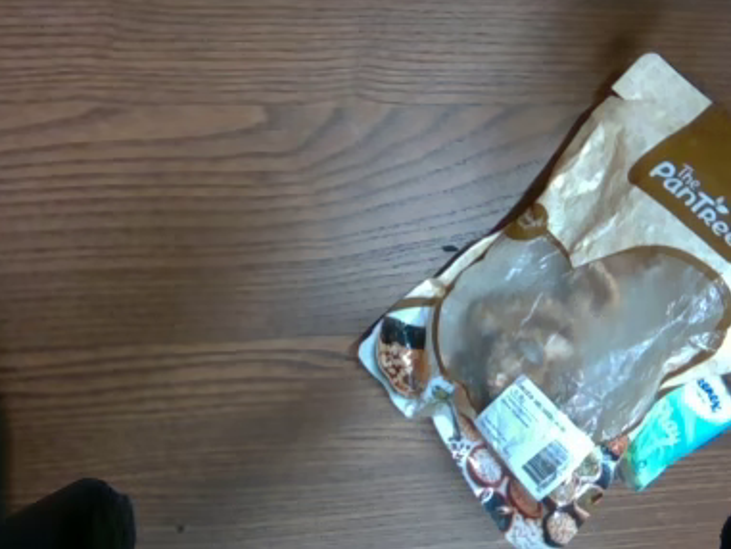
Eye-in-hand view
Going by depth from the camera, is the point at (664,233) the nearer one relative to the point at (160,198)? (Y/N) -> Y
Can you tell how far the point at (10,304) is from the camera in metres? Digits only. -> 0.326
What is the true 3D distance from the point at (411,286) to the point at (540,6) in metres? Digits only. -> 0.172
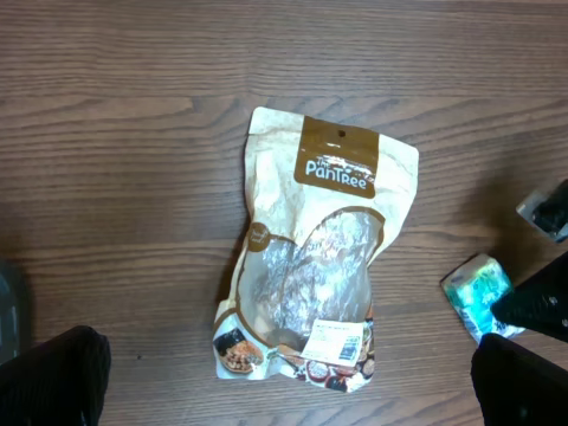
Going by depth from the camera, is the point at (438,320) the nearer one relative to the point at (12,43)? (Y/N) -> N
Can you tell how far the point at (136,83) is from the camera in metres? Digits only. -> 0.322
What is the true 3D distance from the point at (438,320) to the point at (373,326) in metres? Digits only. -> 0.079
